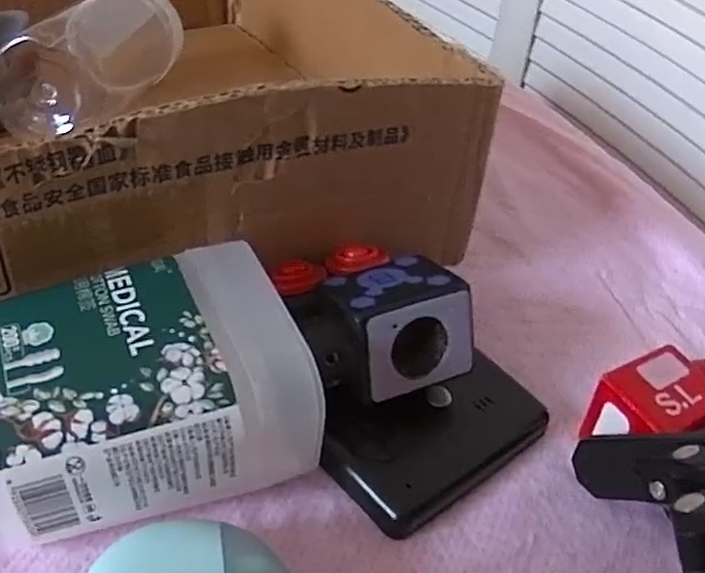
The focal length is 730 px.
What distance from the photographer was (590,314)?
26.8 cm

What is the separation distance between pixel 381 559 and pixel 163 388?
0.07 m

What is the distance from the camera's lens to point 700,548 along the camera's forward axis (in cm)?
12.9

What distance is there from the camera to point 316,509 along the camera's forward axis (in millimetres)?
184

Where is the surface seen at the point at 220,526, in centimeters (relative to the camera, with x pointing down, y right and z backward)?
(4.9, -2.7, -14.2)

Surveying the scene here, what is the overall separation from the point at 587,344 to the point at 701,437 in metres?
0.09

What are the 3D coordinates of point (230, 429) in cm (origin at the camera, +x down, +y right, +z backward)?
(3.2, -2.7, -15.6)

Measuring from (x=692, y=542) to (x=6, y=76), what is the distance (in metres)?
0.28

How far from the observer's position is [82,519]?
0.502ft

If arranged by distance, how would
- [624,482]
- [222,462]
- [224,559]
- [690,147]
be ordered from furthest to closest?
1. [690,147]
2. [624,482]
3. [222,462]
4. [224,559]

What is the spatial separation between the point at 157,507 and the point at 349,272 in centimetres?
8.5

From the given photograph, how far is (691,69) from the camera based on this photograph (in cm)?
50.8

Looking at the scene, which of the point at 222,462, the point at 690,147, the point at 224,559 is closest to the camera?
the point at 224,559

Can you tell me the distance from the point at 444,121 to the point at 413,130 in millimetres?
11

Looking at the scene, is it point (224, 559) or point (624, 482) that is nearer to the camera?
point (224, 559)

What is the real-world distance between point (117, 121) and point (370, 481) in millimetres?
111

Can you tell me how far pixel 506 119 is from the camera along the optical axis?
382 millimetres

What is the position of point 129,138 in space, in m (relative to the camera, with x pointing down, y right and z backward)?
(-0.038, -0.053, -0.171)

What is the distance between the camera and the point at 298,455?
171mm

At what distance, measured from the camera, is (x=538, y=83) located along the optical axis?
66.5cm

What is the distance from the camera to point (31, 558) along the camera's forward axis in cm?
15.8

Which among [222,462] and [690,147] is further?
[690,147]

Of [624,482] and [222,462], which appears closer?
[222,462]
